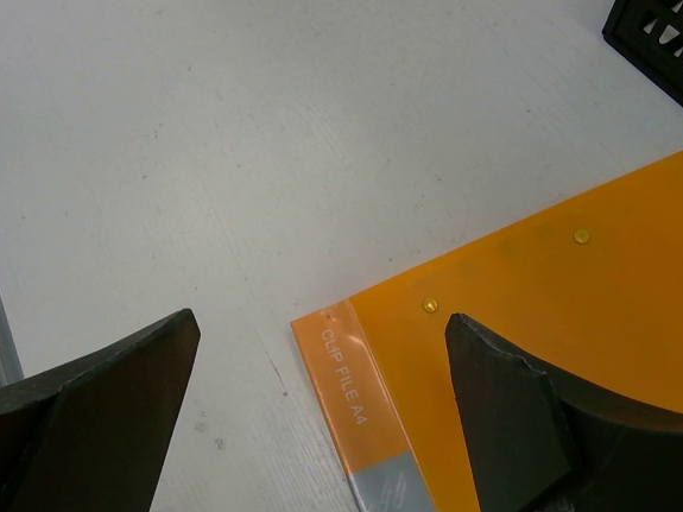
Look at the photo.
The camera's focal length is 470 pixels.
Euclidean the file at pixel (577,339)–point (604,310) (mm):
20
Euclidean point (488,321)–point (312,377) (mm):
97
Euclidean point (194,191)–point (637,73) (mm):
284
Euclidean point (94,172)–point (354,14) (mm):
219
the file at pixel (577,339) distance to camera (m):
0.231
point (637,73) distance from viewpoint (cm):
27.4
